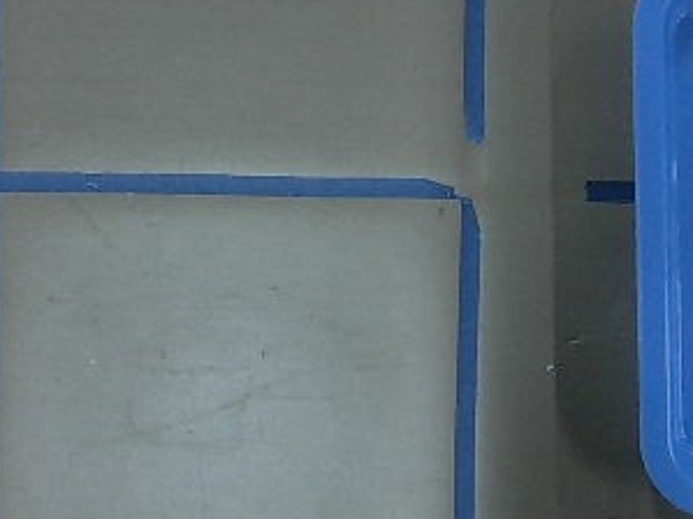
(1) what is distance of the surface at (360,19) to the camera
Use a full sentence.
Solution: In this image, the depth of the surface at (360,19) is roughly 52.8 cm.
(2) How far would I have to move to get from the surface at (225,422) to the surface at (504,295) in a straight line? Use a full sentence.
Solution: The real-world distance between the surface at (225,422) and the surface at (504,295) is approximately 15.4 cm.
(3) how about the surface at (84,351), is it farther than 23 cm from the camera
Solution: yes
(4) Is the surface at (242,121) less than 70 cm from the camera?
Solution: yes
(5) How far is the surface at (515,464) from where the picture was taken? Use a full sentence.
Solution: The picture puts the surface at (515,464) at a depth of 53.9 cm.
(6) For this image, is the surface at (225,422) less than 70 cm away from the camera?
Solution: yes
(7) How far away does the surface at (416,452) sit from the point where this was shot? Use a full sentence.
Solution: In this image, the depth of the surface at (416,452) is roughly 54.4 cm.
